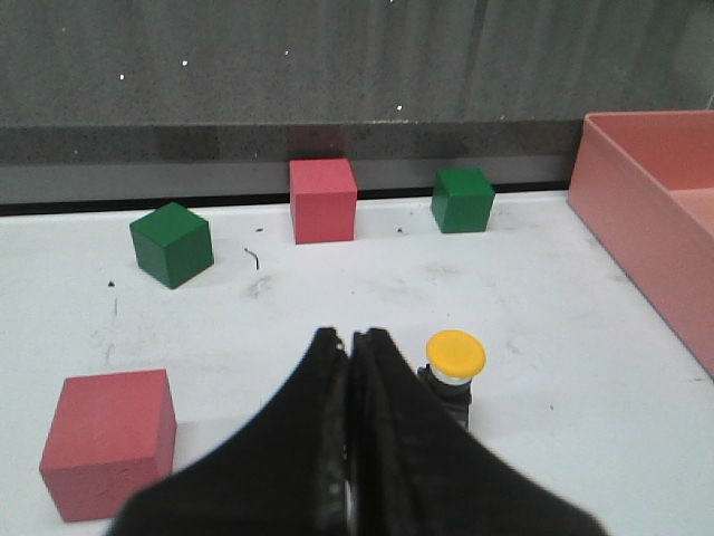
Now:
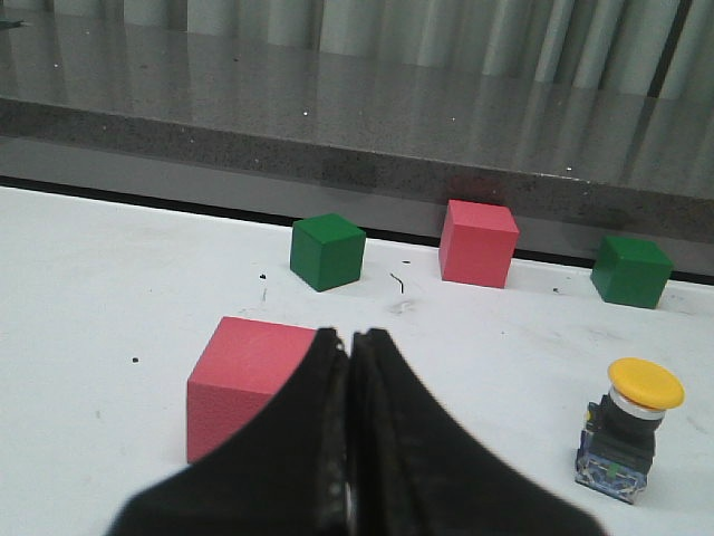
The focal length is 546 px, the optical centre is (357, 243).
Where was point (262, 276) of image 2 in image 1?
[110, 283]
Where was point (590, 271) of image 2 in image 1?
[430, 201]
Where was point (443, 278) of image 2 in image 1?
[296, 242]
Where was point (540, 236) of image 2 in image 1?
[382, 177]
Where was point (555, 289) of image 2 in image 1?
[399, 230]
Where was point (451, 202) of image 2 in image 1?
[292, 164]
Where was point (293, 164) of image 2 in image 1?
[118, 149]
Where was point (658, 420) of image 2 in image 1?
[469, 381]
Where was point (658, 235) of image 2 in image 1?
[485, 158]
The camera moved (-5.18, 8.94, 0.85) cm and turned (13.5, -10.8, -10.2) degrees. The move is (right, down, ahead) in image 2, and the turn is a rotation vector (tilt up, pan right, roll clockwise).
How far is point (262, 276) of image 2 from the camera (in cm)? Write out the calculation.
Match in image 1: (110, 283)
Lens distortion: small
With the camera's turn undone = (110, 283) rotated by (-13.5, 10.8, 10.2) degrees = (205, 374)
Disparity in y = 374 - 276 = 98 px
Pixels from centre = 374 - 243 = 131 px
Depth = (focal length * move down - pixels from centre * move ahead) / disparity = (546 * 8.94 - 131 * 0.85) / 98 = (4881.24 - 111.35) / 98 = 4769.89 / 98 = 48.7 cm
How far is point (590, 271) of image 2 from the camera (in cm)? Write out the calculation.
Match in image 1: (430, 201)
Lens distortion: small
With the camera's turn undone = (430, 201) rotated by (-13.5, 10.8, 10.2) degrees = (535, 355)
Disparity in y = 355 - 271 = 84 px
Pixels from centre = 355 - 243 = 112 px
Depth = (focal length * move down - pixels from centre * move ahead) / disparity = (546 * 8.94 - 112 * 0.85) / 84 = (4881.24 - 95.2) / 84 = 4786.04 / 84 = 57.0 cm
